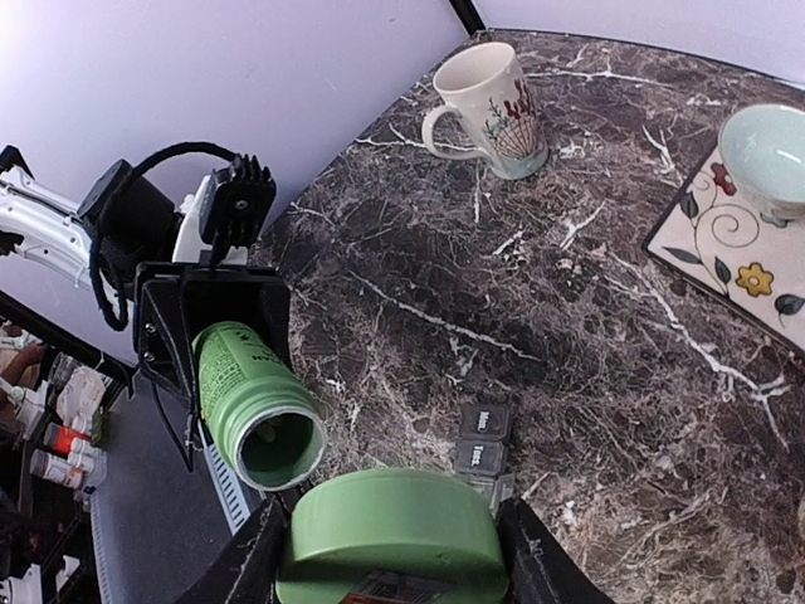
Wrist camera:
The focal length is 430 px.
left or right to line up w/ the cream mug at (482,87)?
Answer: Right.
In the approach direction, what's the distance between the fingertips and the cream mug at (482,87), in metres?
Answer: 0.357 m.
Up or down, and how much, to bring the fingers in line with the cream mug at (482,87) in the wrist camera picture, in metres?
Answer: 0.113 m up.
